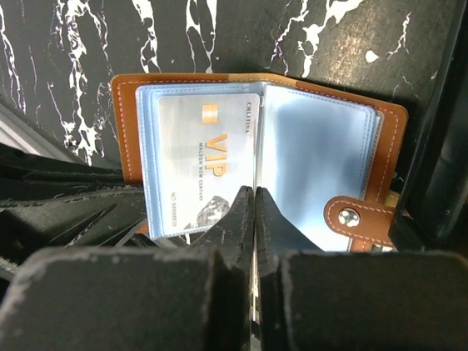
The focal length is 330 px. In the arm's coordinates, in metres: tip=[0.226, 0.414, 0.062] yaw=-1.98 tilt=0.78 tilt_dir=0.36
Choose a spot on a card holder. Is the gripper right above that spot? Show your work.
Card holder: at (392, 117)
Going straight down, the gripper lands at: (298, 168)
Error right in the image ≈ 0.046 m
Error up in the image ≈ 0.035 m
Image right, in the arm's axes = (cos(yaw), sin(yaw)) = (cos(-1.98), sin(-1.98)) = (-0.398, -0.917)
Image up, in the arm's axes = (-sin(yaw), cos(yaw)) = (0.917, -0.398)
Move = error right · image right + error up · image up = 0.046 · (-0.398, -0.917) + 0.035 · (0.917, -0.398) = (0.014, -0.056) m
New position = tip + move = (0.226, 0.414) + (0.014, -0.056) = (0.240, 0.358) m
Distance to move = √(0.014² + (-0.056)²) = 0.058 m
Lined up (within 0.02 m)? 0.058 ≥ 0.02, so no
